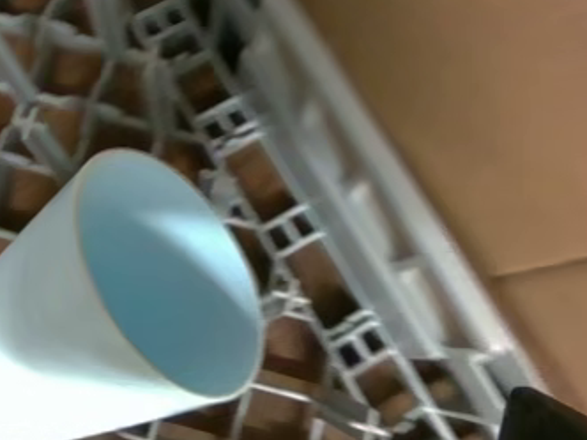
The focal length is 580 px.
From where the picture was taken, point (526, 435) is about 9.3 centimetres away.
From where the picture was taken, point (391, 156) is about 21.6 centimetres away.
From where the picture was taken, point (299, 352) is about 29.1 centimetres away.
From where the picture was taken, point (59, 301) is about 12.9 centimetres away.
